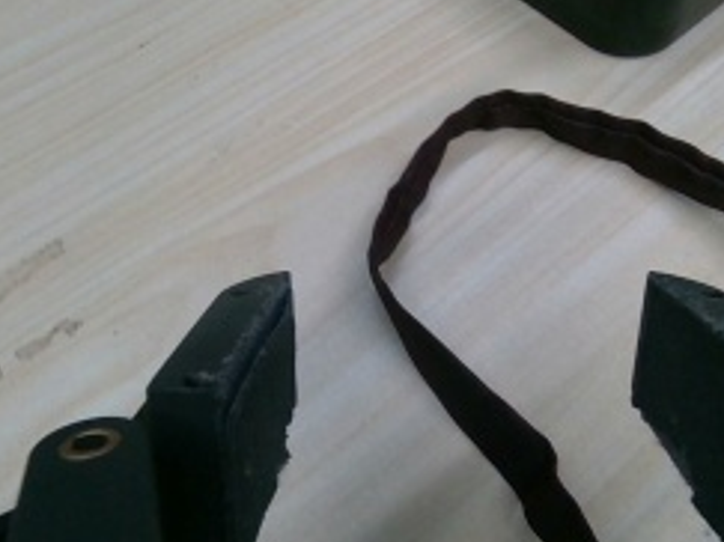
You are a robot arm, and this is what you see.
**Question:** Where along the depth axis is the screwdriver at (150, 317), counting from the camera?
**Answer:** Not in the image.

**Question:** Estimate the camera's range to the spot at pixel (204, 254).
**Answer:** 18.6 cm.

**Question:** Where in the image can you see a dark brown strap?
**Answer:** (481, 415)

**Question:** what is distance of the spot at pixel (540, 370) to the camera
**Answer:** 15.7 cm.

